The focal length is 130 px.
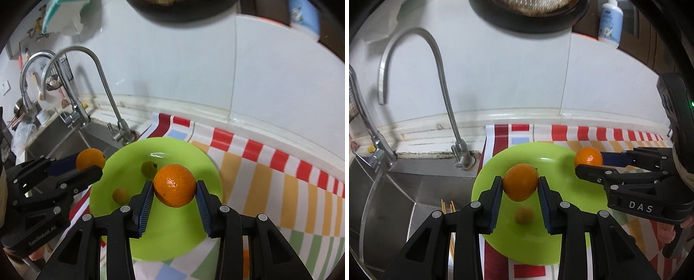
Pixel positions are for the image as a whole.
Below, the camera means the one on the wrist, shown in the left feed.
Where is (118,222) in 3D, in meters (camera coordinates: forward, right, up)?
(0.062, -0.032, -0.042)

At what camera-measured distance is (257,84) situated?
0.170 meters

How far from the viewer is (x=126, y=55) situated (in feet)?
0.808

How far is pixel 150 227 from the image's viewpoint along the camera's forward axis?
0.542 ft

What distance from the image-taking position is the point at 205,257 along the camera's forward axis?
0.429 ft

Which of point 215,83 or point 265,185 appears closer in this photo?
point 265,185

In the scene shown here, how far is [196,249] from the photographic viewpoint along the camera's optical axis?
140mm

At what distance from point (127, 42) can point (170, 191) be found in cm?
31.5

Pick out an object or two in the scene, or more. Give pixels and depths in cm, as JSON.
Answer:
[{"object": "striped cloth", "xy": [280, 172], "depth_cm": 19.6}, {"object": "green fruit", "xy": [148, 168], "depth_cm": 21.1}, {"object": "small yellow fruit", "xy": [121, 195], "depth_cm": 18.4}, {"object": "dimpled orange", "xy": [174, 184], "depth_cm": 10.3}]

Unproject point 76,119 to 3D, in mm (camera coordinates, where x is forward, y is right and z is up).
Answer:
(391, -366, 108)

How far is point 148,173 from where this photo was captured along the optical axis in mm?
212

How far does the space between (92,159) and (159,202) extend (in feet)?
0.384

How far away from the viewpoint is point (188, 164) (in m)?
0.224

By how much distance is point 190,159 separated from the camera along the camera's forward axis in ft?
0.743

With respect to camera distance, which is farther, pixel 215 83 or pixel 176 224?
pixel 215 83

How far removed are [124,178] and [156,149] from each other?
0.080 m

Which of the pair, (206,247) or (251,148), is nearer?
(206,247)

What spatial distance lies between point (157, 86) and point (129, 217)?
280 mm
